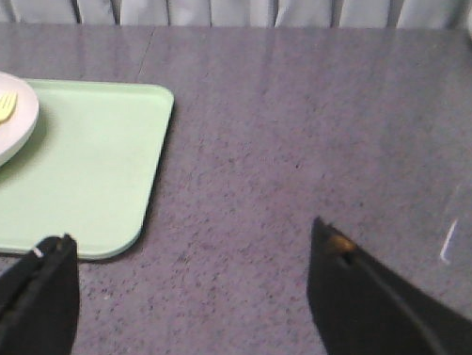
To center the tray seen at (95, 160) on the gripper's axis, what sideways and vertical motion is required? 9 centimeters to the left, then 11 centimeters down
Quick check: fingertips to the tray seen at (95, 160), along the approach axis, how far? 33 centimeters
